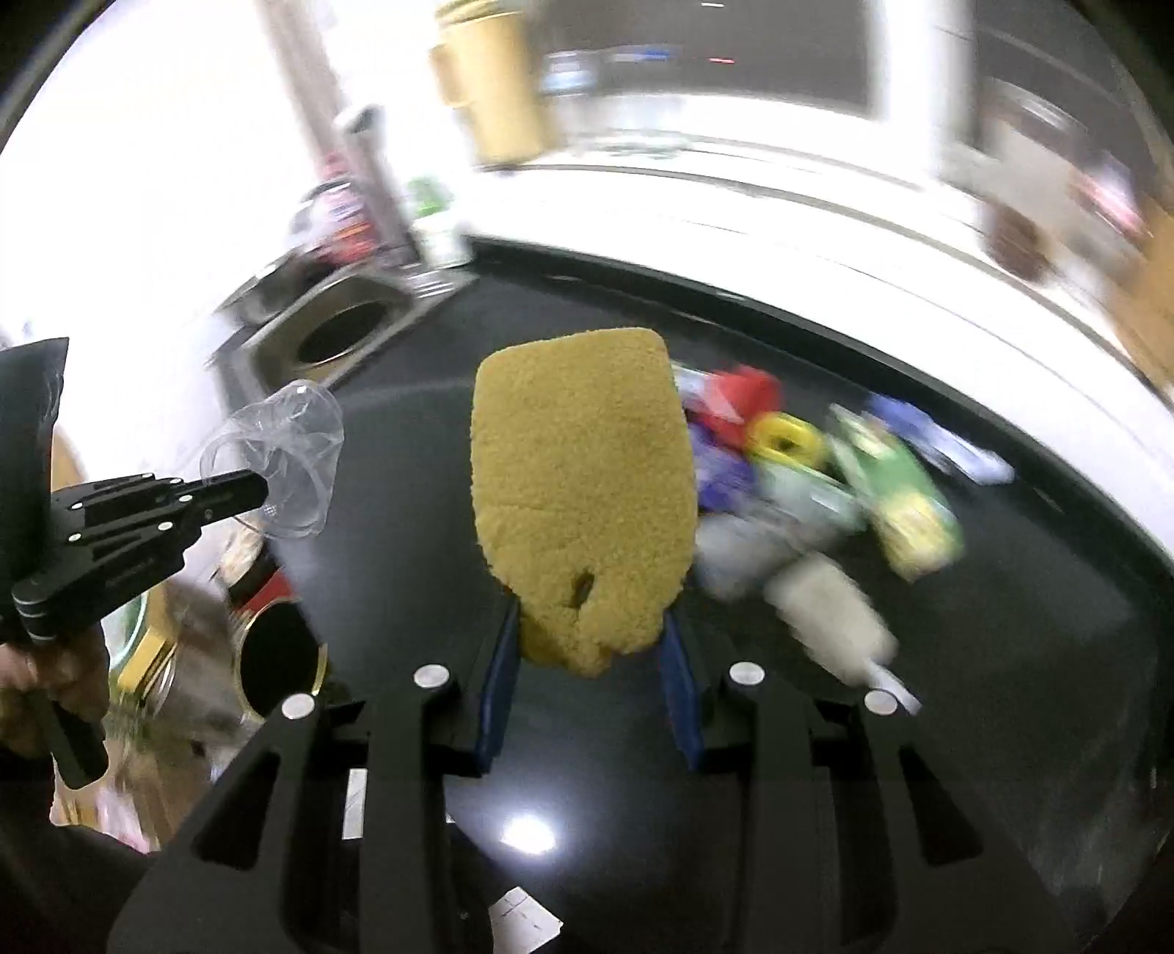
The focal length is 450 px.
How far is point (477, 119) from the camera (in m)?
0.44
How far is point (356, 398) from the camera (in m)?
0.51
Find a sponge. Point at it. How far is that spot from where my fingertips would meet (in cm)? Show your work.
Where the fingertips would meet: pixel (594, 605), depth: about 12.9 cm
Sponge: pixel (583, 498), depth: about 11.0 cm
Ahead = object depth - fingertip depth = 11.0 - 12.9 = -1.9 cm
Right of the fingertips: about -0.3 cm
Down from the fingertips: about -3.2 cm
Total distance = sqrt(ahead^2 + right^2 + down^2) = sqrt((-1.9)^2 + (-0.3)^2 + (-3.2)^2) = 3.7 cm
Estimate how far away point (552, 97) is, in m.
0.41
